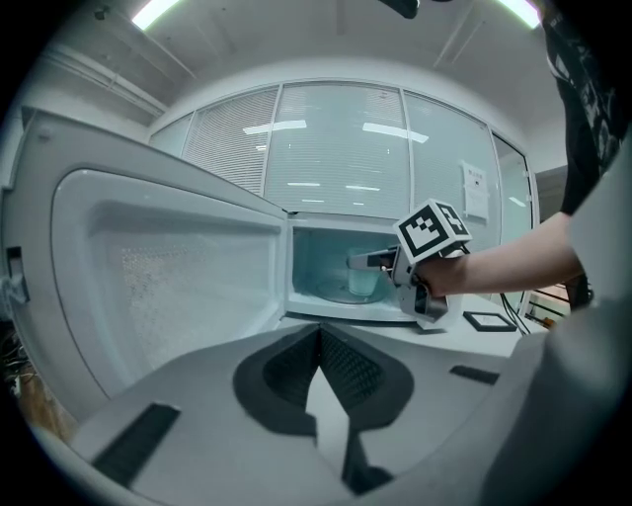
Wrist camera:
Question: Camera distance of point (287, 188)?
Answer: 101.0 cm.

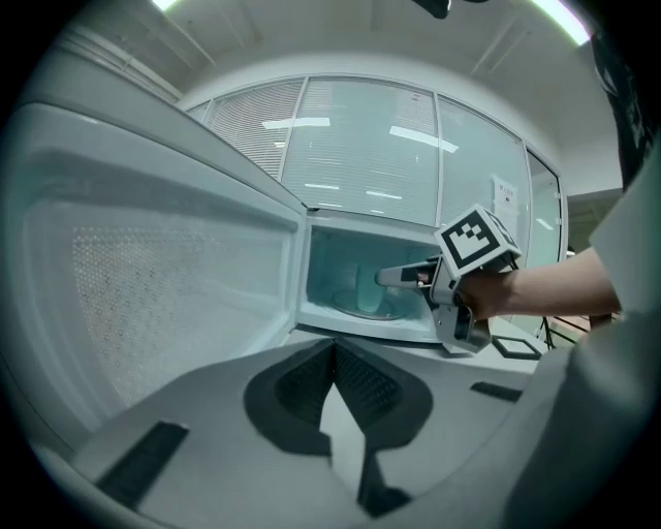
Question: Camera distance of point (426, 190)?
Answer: 88.1 cm.

